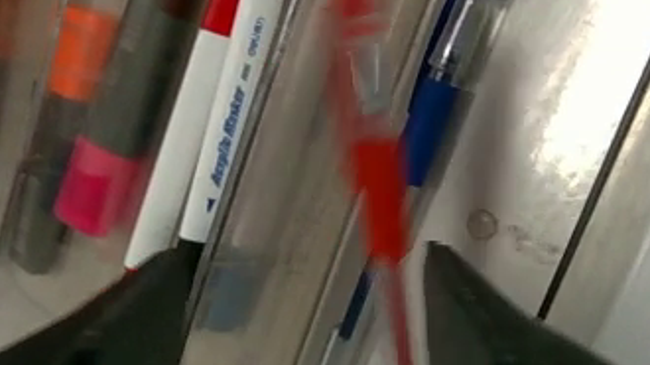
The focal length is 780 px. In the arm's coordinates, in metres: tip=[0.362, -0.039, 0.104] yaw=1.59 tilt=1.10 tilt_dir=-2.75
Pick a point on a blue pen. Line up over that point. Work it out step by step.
Blue pen: at (465, 18)
Spot straight below the gripper: (479, 261)
Gap right in the picture: about 0.001 m
Gap up in the picture: about 0.065 m
Picture right, in the arm's axes = (cos(yaw), sin(yaw)) = (cos(1.59), sin(1.59)) = (-0.019, 1.000)
Picture up, in the arm's axes = (-sin(yaw), cos(yaw)) = (-1.000, -0.019)
Move = gap right * picture right + gap up * picture up = 0.001 * (-0.019, 1.000) + 0.065 * (-1.000, -0.019) = (-0.065, 0.000) m
Goal = tip + move = (0.362, -0.039) + (-0.065, 0.000) = (0.297, -0.039) m
Length of the move = sqrt((-0.065)^2 + 0.000^2) = 0.065 m
Already lined up (within 0.02 m)? 0.065 >= 0.02, so no
